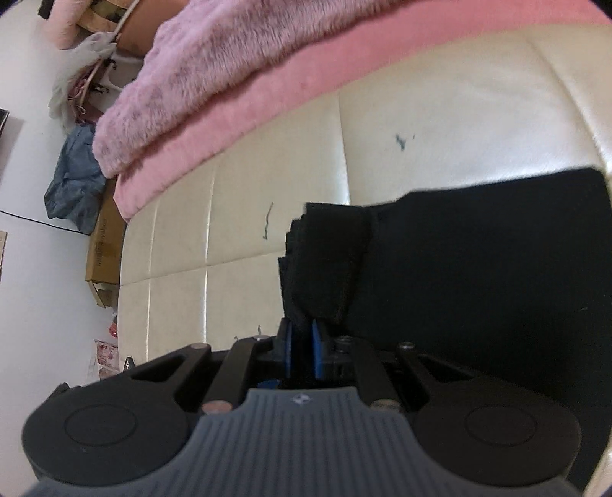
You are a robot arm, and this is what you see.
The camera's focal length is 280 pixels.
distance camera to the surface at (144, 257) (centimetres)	49.6
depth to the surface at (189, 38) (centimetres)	27.2
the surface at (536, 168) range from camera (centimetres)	13.4
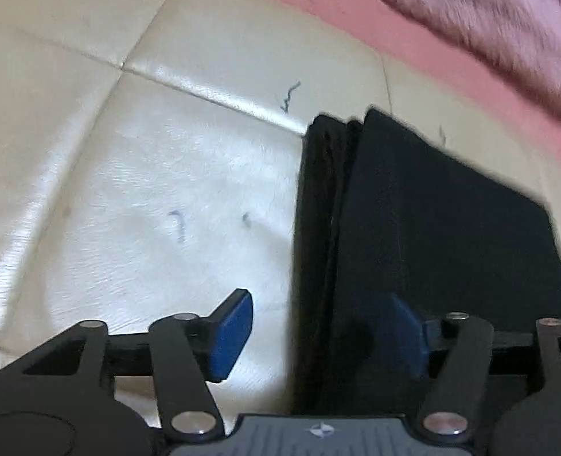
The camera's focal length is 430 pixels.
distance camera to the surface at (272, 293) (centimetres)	21.6
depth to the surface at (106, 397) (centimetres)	6.7
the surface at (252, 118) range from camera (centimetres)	26.7
